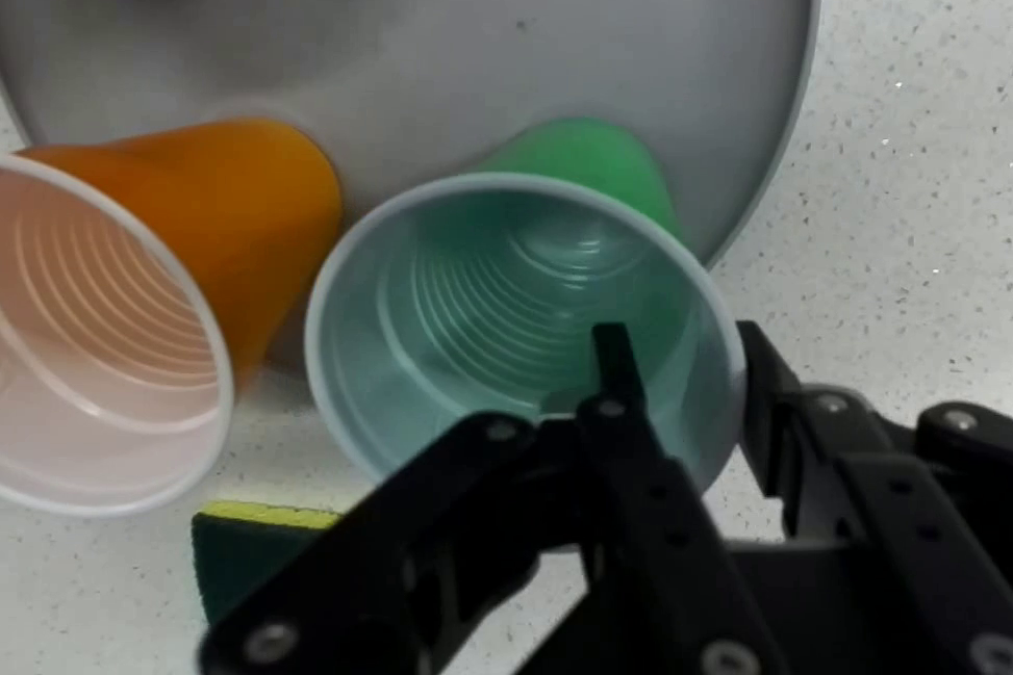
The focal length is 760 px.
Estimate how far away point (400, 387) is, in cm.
18.4
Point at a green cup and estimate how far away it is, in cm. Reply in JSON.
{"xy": [502, 311], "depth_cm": 21.8}
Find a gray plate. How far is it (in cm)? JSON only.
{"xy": [512, 42], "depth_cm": 24.6}
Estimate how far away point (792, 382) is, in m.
0.139
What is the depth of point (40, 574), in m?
0.357
